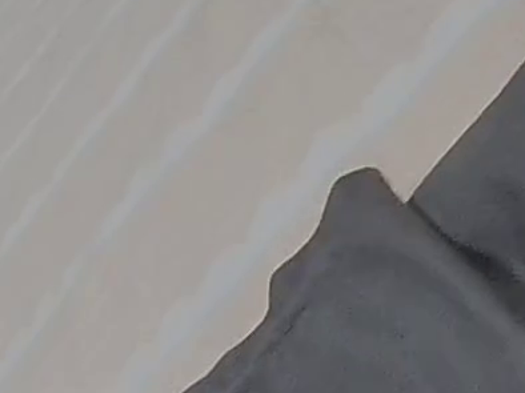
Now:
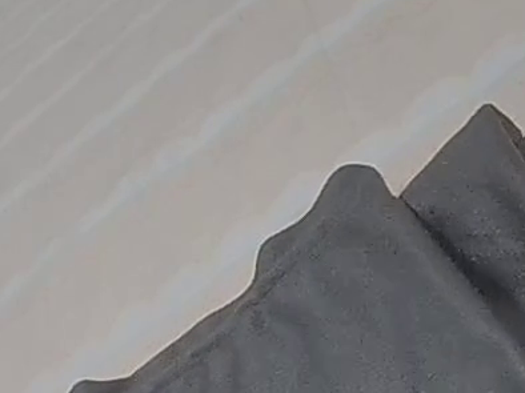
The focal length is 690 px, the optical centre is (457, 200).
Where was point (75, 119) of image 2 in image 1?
[68, 127]
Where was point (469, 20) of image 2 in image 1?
out of view
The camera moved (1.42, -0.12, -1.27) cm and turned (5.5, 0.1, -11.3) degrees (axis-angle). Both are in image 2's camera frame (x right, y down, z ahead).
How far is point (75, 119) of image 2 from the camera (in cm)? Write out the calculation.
Match in image 1: (68, 127)
Lens distortion: too large to triangulate
Depth ≈ 36.8 cm
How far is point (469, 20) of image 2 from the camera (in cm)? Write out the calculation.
Match in image 1: out of view, so can't triangulate
Depth ≈ 24.5 cm
